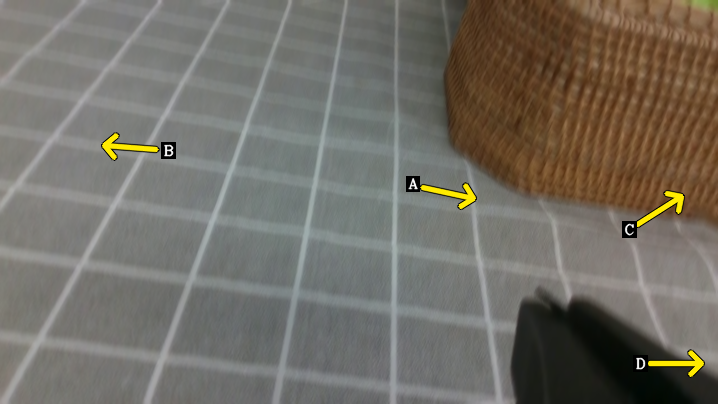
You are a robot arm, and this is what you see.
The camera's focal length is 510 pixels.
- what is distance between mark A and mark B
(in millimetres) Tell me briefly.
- roughly 214 millimeters
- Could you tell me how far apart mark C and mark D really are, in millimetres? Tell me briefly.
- Estimated: 113 millimeters.
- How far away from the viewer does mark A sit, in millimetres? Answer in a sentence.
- I'd say 312 millimeters.
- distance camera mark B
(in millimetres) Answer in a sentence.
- The camera is 278 millimeters from mark B.
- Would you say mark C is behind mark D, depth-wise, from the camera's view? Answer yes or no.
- yes
